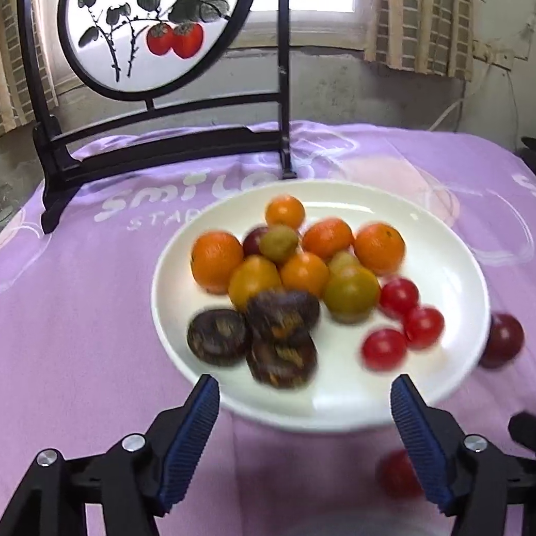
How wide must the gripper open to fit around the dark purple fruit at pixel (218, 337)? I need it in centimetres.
4.0 cm

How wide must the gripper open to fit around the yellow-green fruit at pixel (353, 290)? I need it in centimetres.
3.6 cm

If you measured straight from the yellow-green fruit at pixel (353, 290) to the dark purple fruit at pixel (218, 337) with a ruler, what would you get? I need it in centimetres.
9.2 cm

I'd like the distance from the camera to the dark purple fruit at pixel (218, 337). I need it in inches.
7.4 in

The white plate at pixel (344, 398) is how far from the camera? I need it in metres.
0.189 m

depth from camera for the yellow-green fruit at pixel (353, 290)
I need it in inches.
8.2 in

